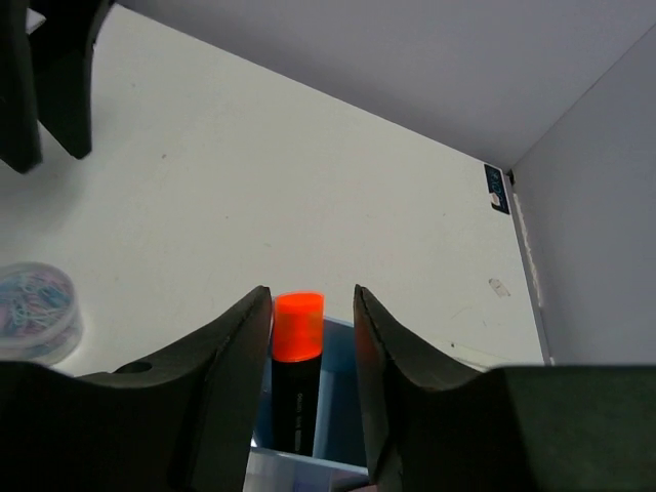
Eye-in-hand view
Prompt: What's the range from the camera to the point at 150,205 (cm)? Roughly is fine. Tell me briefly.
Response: Looking through the camera, the point at 150,205 is about 40cm away.

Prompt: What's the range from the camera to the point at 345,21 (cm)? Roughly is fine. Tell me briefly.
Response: Looking through the camera, the point at 345,21 is about 59cm away.

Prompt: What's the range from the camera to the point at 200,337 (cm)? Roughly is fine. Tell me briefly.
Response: Looking through the camera, the point at 200,337 is about 9cm away.

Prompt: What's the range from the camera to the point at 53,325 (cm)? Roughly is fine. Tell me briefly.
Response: Looking through the camera, the point at 53,325 is about 26cm away.

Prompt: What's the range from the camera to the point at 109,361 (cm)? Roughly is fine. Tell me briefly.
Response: Looking through the camera, the point at 109,361 is about 31cm away.

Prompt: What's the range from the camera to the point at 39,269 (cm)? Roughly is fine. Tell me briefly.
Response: Looking through the camera, the point at 39,269 is about 28cm away.

